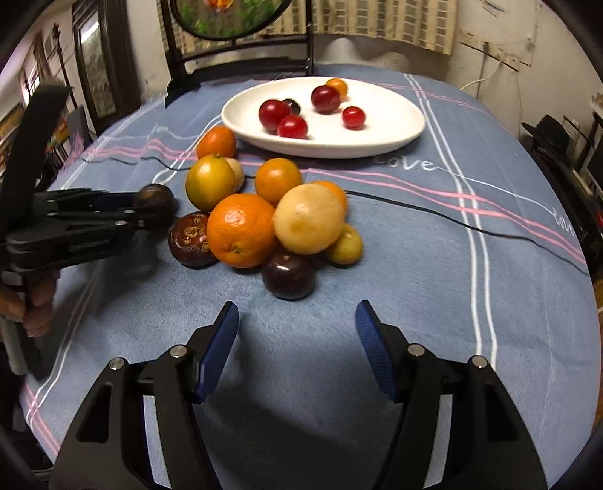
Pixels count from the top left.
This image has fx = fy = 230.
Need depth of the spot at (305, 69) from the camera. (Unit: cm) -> 35.7
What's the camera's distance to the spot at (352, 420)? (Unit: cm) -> 9.0
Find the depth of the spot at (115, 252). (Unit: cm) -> 10.9
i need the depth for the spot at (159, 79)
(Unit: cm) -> 102.0
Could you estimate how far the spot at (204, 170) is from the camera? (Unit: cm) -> 14.3
